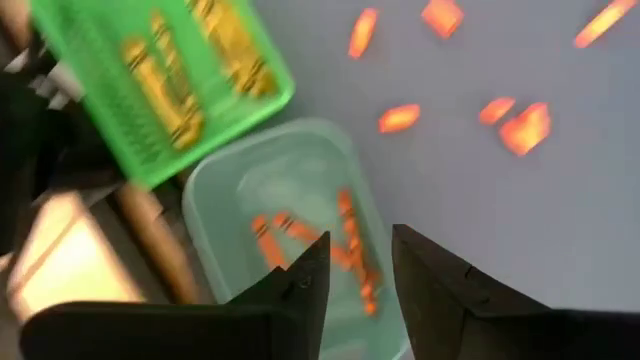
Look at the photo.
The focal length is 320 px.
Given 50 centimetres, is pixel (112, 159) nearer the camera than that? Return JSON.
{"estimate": true}
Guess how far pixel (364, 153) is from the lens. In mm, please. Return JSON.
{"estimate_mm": 242}
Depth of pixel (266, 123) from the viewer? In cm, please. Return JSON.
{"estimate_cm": 24.8}
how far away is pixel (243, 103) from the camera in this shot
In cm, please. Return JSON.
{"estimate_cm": 24.0}
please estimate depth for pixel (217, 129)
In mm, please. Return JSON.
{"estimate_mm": 242}
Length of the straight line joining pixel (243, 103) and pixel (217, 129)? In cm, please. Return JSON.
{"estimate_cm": 2.8}
